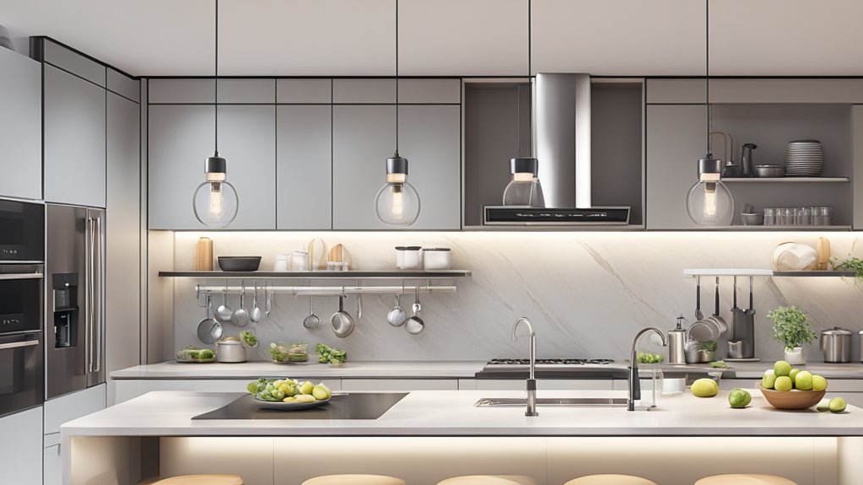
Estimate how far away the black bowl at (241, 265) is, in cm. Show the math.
Opposite edges: (217, 264), (260, 264)
Real size ~ 27.8 cm
Size in pixels = 260 - 217 = 43 px
Focal length ~ 870 px
Distance from the camera = focal length * real size / size in pixels = 870 * 27.8 / 43 = 562.5 cm
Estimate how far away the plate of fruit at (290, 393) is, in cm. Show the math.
Opposite edges: (248, 393), (332, 393)
Real size ~ 34.2 cm
Size in pixels = 332 - 248 = 84 px
Distance from the camera = focal length * real size / size in pixels = 870 * 34.2 / 84 = 354.2 cm
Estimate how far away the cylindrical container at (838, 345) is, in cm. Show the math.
Opposite edges: (836, 327), (836, 363)
Real size ~ 23.3 cm
Size in pixels = 363 - 327 = 36 px
Distance from the camera = focal length * real size / size in pixels = 870 * 23.3 / 36 = 563.1 cm
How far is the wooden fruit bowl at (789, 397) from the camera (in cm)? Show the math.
Opposite edges: (760, 392), (824, 395)
Real size ~ 25.2 cm
Size in pixels = sqrt((824 - 760)**2 + (395 - 392)**2) = 64 px
Distance from the camera = focal length * real size / size in pixels = 870 * 25.2 / 64 = 342.6 cm
